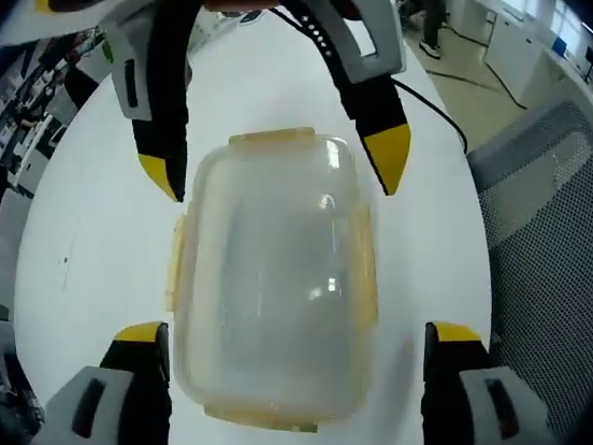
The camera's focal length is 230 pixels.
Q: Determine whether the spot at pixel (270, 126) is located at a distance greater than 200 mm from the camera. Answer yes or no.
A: yes
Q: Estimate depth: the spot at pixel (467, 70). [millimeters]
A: The spot at pixel (467, 70) sits about 1394 mm away.
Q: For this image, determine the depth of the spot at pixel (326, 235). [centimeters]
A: The depth is 18.9 cm.
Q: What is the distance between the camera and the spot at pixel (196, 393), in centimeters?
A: Depth: 15.0 cm.
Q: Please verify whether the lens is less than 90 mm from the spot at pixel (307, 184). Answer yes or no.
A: no
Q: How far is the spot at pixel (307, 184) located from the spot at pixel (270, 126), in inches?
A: Approximately 3.7 in.
